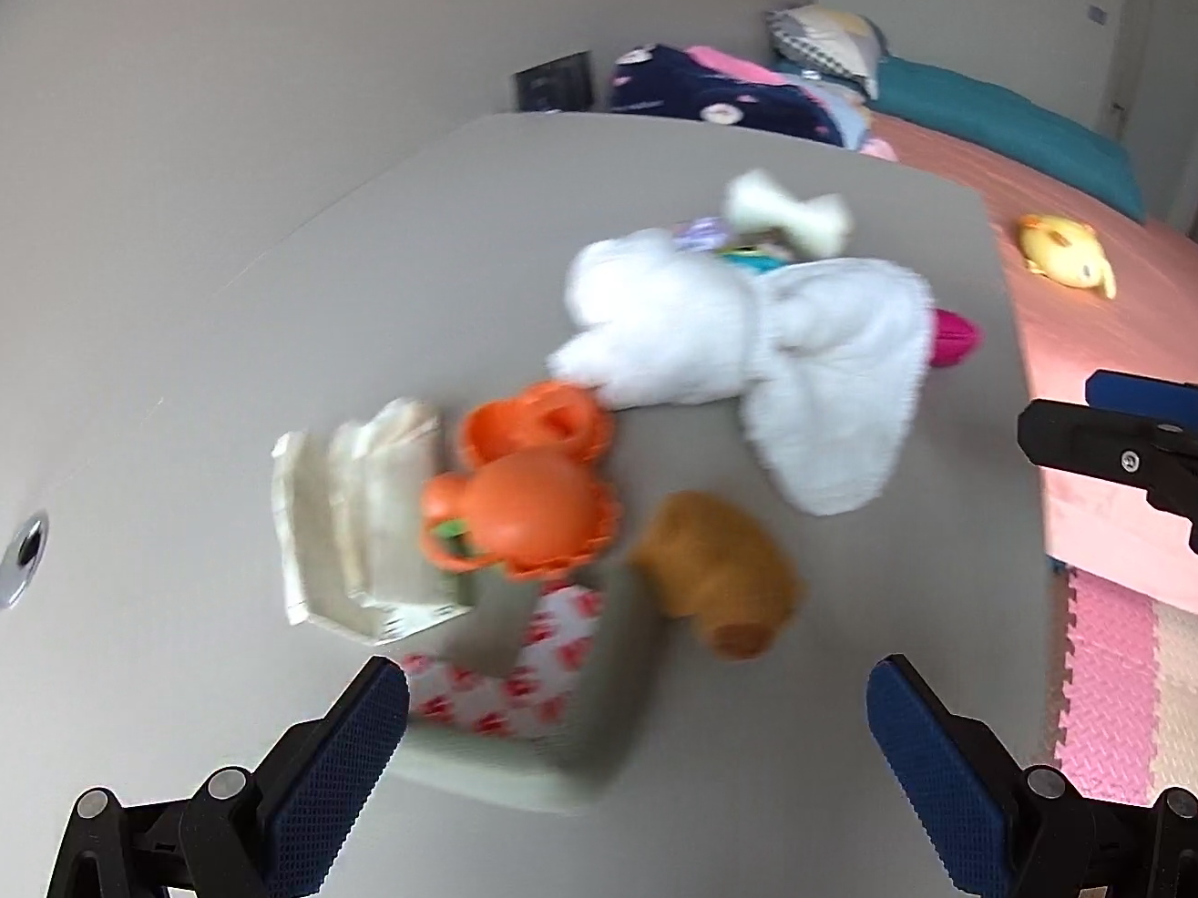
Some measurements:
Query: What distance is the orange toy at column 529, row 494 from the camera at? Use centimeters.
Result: approximately 15.0 centimeters
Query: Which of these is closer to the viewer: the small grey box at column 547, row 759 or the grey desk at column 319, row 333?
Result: the small grey box
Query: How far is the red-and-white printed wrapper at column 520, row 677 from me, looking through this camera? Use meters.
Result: approximately 0.132 meters
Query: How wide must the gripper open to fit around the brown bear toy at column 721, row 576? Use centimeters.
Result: approximately 4.3 centimeters
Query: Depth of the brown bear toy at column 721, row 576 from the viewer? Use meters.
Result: approximately 0.134 meters
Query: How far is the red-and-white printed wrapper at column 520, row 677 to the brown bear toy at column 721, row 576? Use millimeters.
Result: approximately 55 millimeters
